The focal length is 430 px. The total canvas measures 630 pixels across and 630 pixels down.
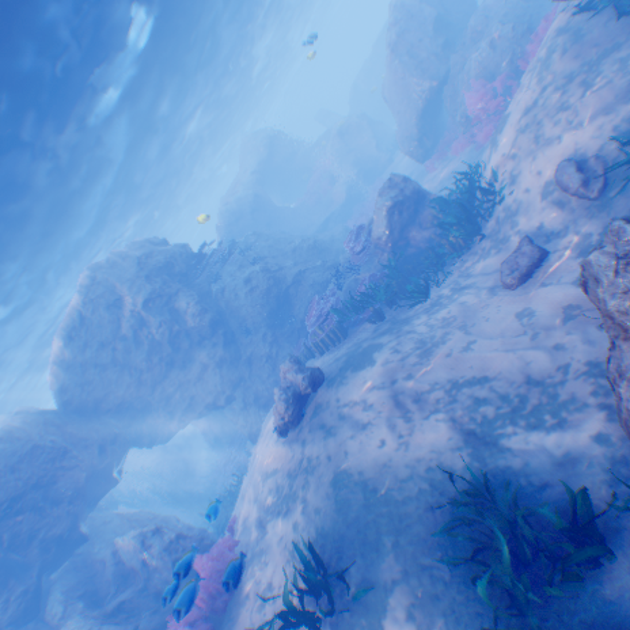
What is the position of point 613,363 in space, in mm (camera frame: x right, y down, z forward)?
(3541, 554, 5327)

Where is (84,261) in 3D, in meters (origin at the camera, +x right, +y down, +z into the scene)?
(-13.43, -3.18, 24.78)

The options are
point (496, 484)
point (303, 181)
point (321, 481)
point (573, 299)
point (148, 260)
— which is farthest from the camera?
point (303, 181)

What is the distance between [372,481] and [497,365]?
3.01m

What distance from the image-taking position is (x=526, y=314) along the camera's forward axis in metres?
8.46

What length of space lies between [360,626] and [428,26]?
74.6 feet

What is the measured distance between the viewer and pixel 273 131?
112 ft

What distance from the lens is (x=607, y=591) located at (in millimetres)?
4984

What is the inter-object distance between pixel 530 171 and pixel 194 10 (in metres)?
16.0

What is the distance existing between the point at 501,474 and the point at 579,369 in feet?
6.55

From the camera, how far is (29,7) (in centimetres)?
950

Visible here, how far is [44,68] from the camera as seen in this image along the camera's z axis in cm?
1128

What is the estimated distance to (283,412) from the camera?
10.9 meters

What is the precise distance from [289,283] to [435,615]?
1317 centimetres

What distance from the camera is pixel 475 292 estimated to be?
1024 centimetres

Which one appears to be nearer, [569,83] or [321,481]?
[321,481]

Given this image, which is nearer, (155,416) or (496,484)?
(496,484)

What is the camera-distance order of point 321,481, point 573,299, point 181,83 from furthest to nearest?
point 181,83 → point 321,481 → point 573,299

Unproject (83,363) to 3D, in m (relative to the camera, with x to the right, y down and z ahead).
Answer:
(-8.25, 1.67, 15.34)

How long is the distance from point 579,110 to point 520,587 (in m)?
8.90

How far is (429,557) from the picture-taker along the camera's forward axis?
21.5 ft

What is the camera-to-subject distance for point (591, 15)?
366 inches

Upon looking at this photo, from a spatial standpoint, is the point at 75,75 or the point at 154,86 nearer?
the point at 75,75
